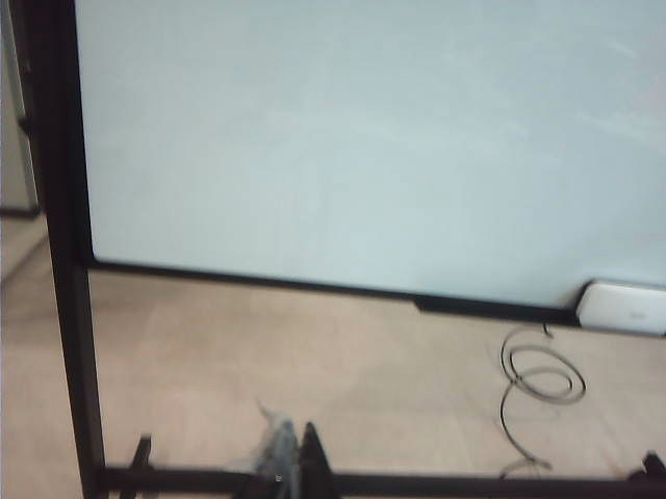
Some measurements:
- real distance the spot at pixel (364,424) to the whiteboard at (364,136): 38.6 inches
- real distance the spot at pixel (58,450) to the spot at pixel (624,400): 63.6 inches
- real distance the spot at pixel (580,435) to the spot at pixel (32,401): 57.9 inches
